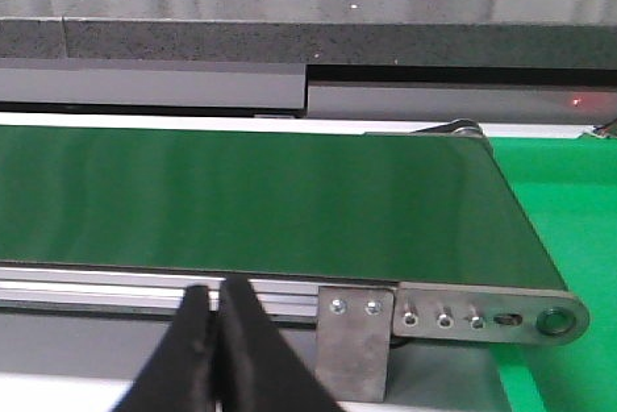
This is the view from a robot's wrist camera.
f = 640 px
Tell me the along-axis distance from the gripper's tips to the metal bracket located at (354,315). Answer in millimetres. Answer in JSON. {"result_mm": 145}
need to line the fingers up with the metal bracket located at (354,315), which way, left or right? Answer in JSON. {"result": "right"}
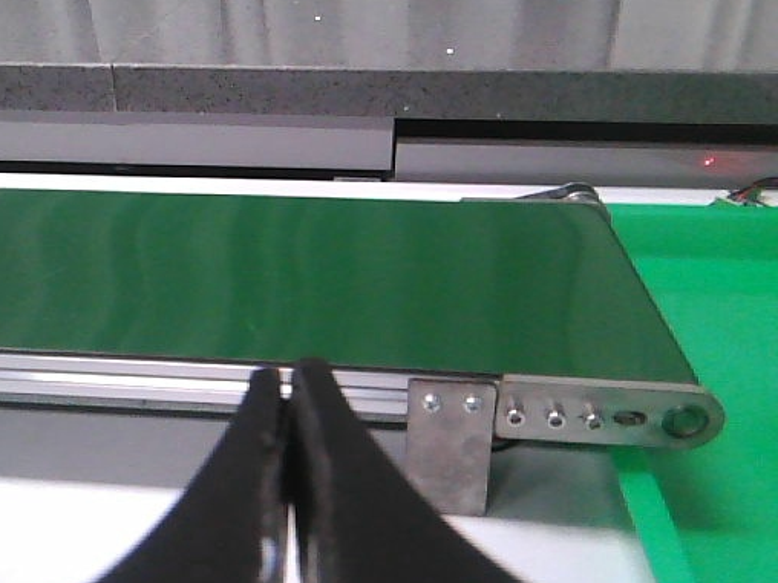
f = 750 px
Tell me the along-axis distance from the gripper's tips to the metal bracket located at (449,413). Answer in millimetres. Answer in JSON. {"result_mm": 144}
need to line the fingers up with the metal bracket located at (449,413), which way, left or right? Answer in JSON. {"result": "right"}
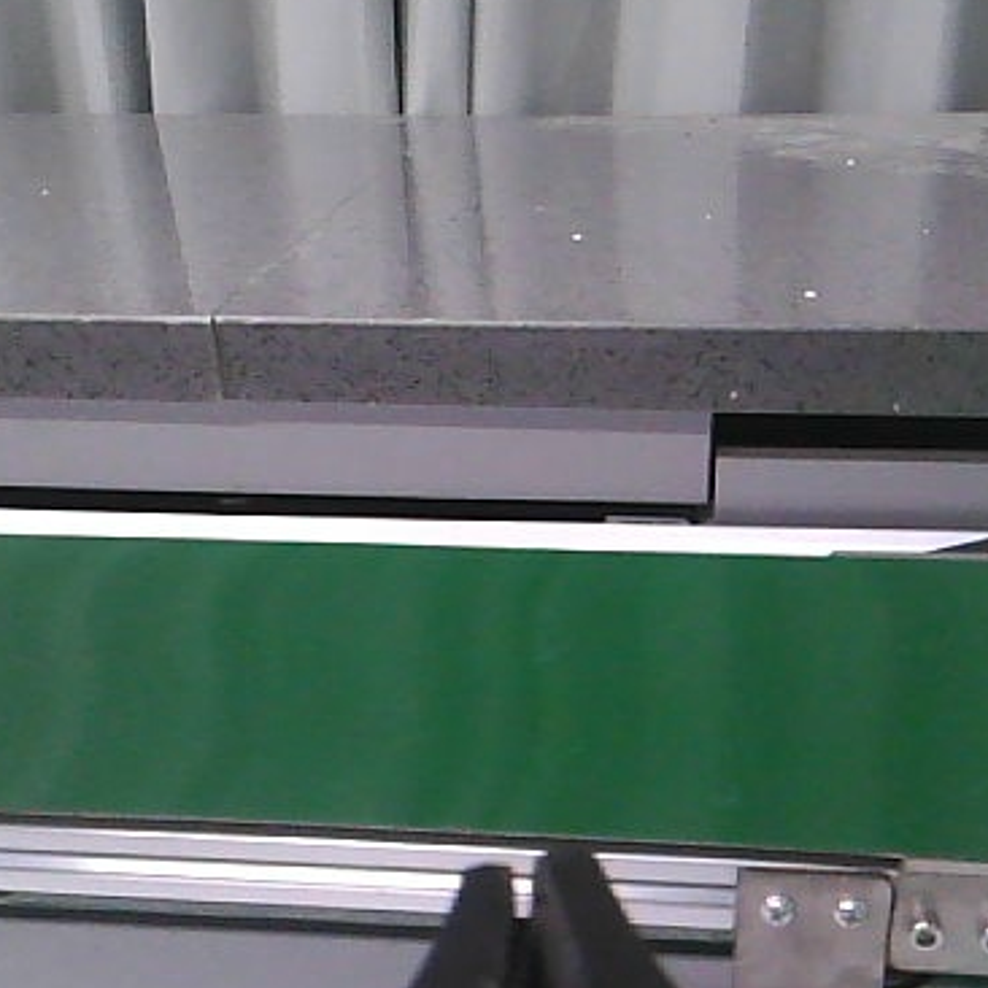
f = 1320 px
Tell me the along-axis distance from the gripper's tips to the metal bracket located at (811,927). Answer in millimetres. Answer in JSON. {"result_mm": 145}
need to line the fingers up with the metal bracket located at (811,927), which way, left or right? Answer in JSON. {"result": "right"}
